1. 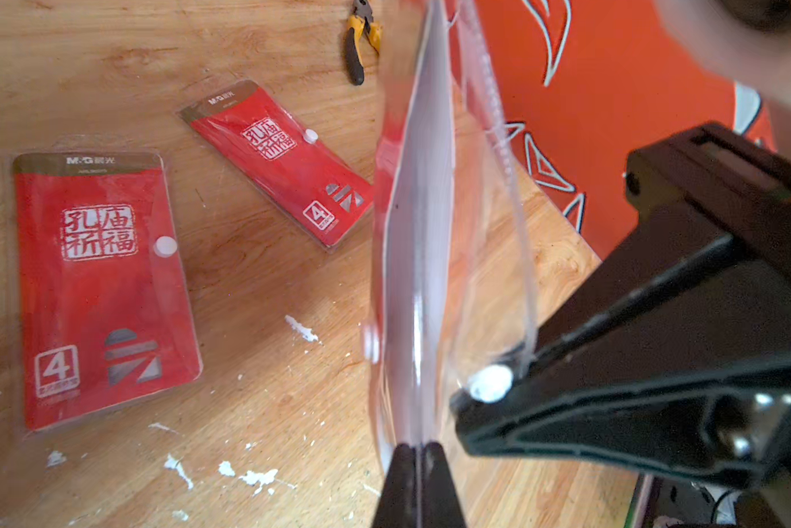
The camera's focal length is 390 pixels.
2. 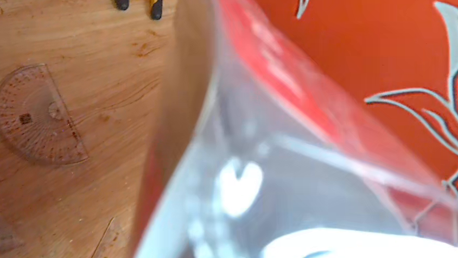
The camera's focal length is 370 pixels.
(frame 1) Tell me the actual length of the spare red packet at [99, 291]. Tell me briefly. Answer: The longest measurement of the spare red packet at [99, 291] is around 6.4 inches.
